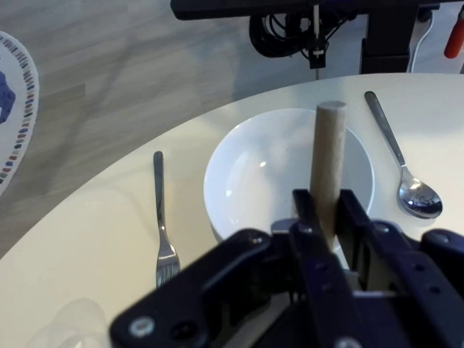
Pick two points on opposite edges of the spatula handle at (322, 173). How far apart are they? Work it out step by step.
Physical size: about 1.4 cm
Edge pixels: (310, 172), (342, 175)
Apparent size = sqrt((342 - 310)^2 + (175 - 172)^2) = 32 px
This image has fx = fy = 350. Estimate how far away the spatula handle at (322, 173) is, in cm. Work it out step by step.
Depth = focal length * physical size / apparent size = 350 * 1.4 / 32 = 15.3 cm
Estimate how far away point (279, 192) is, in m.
0.41
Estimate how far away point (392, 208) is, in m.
0.39
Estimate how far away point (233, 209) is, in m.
0.39
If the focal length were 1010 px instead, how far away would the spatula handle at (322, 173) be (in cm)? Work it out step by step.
Depth = focal length * physical size / apparent size = 1010 * 1.4 / 32 = 44.2 cm
